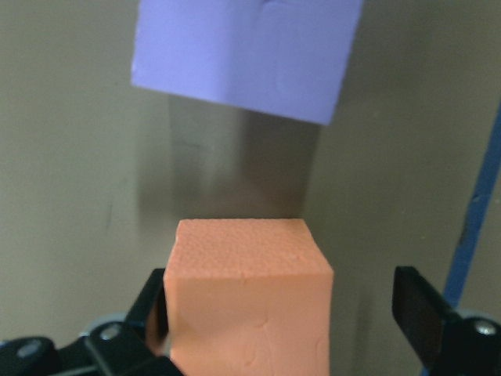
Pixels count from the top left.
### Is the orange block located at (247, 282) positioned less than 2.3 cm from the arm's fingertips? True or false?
false

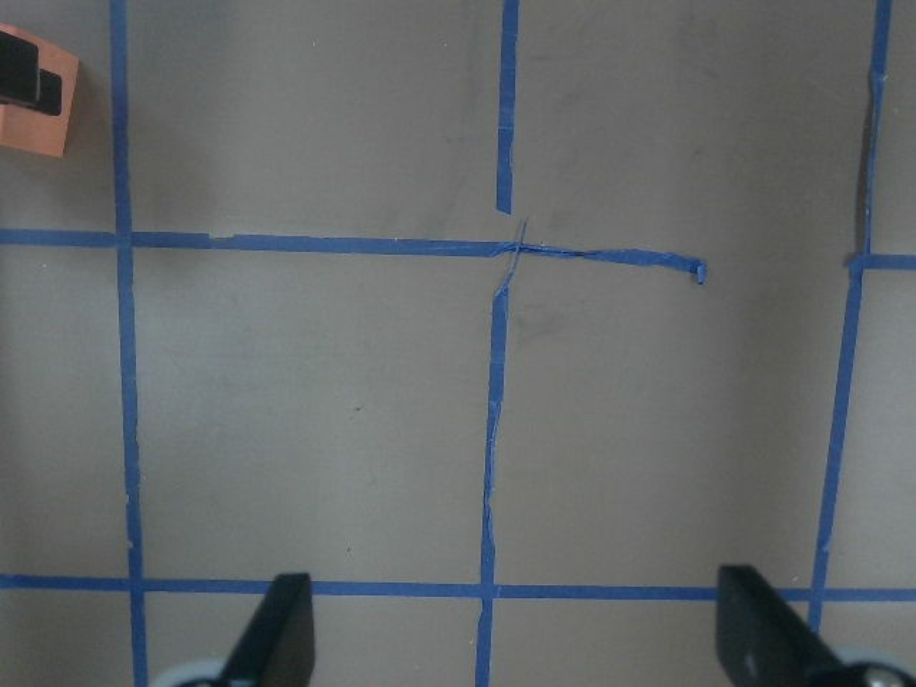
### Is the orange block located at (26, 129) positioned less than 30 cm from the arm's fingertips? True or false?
false

